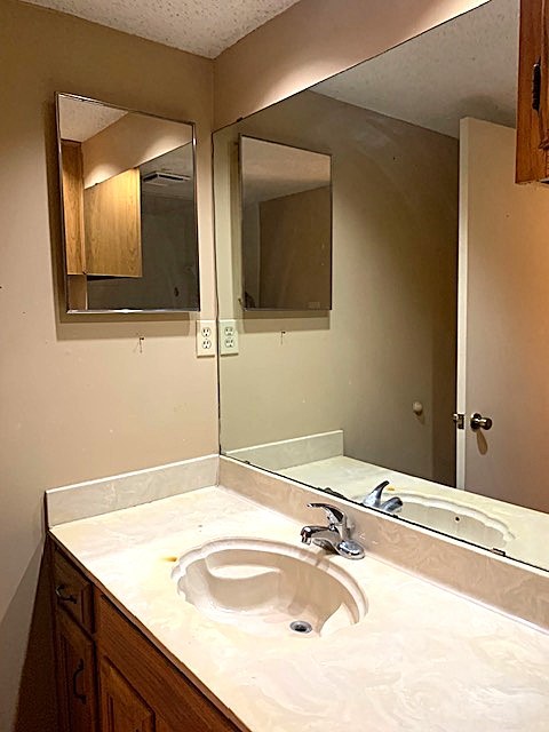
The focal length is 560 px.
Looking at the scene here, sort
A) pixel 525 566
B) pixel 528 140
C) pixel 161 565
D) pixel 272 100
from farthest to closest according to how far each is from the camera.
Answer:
pixel 272 100 > pixel 161 565 > pixel 525 566 > pixel 528 140

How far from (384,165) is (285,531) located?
3.51 feet

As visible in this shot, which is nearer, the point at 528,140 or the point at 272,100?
the point at 528,140

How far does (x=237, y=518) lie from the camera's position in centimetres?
167

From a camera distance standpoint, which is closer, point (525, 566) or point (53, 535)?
point (525, 566)

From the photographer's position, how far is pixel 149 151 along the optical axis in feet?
5.75

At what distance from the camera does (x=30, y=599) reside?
1633 millimetres

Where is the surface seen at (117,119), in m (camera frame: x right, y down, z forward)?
(-0.47, -0.73, 1.67)

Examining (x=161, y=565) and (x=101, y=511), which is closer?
(x=161, y=565)

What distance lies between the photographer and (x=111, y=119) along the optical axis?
1665 millimetres

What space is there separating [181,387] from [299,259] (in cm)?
57

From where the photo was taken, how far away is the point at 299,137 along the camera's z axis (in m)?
1.76

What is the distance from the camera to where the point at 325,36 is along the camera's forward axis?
1.50 m

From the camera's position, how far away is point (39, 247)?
1.57m

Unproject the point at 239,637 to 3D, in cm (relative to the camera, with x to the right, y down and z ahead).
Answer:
(-7, 51, 106)

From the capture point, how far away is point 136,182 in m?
1.74

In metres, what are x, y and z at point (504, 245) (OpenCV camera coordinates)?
(0.51, -0.27, 1.25)

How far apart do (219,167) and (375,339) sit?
796mm

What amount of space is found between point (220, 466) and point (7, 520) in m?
0.69

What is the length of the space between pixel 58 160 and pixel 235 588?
4.12 ft

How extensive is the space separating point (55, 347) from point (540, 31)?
1.36m

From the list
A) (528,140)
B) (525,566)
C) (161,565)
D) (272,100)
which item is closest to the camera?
(528,140)

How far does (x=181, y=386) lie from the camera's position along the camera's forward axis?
74.0 inches
